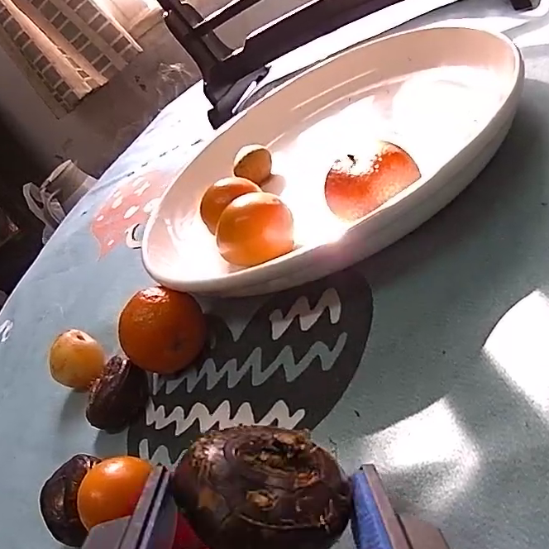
the round orange @ column 160, row 324 breadth:
0.047m
the round orange @ column 160, row 324 depth value:
0.248m
the dark brown wrinkled fruit @ column 262, row 496 or the plate farther away:
The plate
